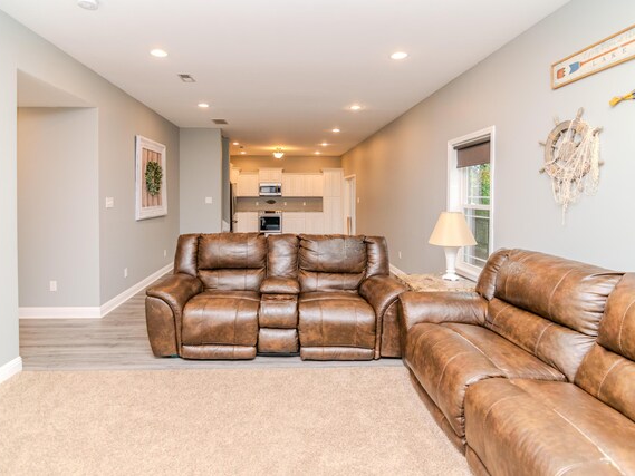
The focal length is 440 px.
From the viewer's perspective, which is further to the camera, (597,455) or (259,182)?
(259,182)

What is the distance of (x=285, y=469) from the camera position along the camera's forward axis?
2027mm

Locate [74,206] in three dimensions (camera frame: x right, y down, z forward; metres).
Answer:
(-2.50, -0.32, 4.60)

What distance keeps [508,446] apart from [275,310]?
6.89ft

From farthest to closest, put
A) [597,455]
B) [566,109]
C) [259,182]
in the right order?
[259,182], [566,109], [597,455]

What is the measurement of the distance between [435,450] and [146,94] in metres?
5.08

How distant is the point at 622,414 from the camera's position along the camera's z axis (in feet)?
5.51

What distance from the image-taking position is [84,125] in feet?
15.0

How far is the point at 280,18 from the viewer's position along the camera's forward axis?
3.16m

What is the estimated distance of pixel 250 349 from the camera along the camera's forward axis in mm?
3395

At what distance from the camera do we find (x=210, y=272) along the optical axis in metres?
3.94

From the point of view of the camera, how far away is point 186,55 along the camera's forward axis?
3969 mm

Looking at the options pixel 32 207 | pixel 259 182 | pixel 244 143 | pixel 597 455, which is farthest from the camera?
pixel 259 182

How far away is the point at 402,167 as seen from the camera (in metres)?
6.67

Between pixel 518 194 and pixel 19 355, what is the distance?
4.02m

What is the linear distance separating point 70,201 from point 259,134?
4.65 m

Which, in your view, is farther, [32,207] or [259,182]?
[259,182]

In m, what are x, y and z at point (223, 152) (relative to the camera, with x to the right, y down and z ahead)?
(-1.85, -1.70, 8.81)

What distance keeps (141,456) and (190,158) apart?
6.55 metres

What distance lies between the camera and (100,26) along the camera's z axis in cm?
332

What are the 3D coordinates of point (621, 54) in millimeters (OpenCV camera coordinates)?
(1653, -1003, 2403)

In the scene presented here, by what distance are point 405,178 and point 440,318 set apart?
3.88 meters

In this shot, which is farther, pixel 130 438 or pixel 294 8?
pixel 294 8
